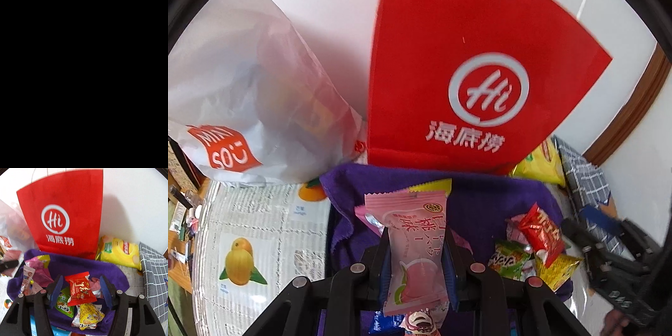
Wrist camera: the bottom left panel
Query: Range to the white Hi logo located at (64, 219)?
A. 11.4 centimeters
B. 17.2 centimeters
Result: B
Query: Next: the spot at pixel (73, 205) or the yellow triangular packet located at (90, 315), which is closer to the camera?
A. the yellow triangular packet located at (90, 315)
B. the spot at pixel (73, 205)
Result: A
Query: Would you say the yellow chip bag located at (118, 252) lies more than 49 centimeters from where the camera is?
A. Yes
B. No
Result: B
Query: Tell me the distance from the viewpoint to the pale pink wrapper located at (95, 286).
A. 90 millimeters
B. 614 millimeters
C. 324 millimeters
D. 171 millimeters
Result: D
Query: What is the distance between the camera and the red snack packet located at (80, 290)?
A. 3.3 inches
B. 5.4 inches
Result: B
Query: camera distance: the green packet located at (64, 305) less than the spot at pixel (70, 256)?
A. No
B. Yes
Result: B
